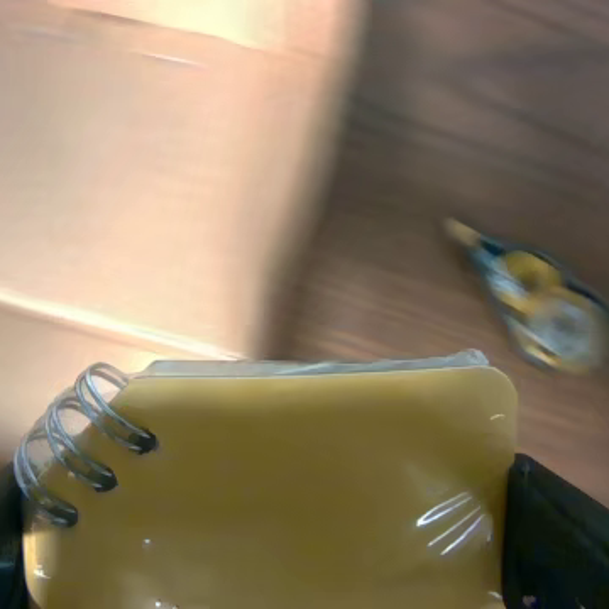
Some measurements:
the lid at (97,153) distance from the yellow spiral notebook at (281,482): 172 millimetres
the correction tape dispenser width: 37 millimetres
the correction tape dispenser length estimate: 99 millimetres
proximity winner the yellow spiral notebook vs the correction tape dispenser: the yellow spiral notebook
